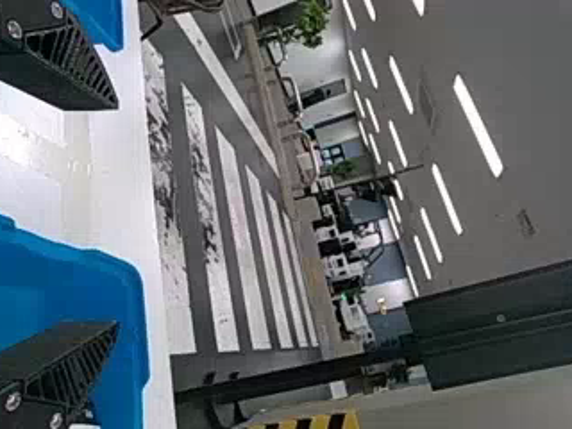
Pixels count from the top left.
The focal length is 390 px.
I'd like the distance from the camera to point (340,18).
The camera is 737.4 centimetres from point (340,18).

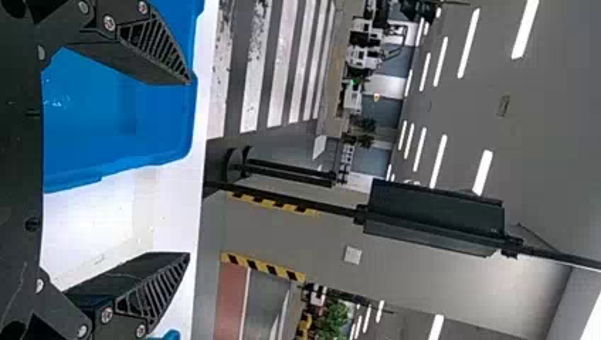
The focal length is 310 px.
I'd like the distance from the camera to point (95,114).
The camera is 36.7 centimetres from point (95,114).

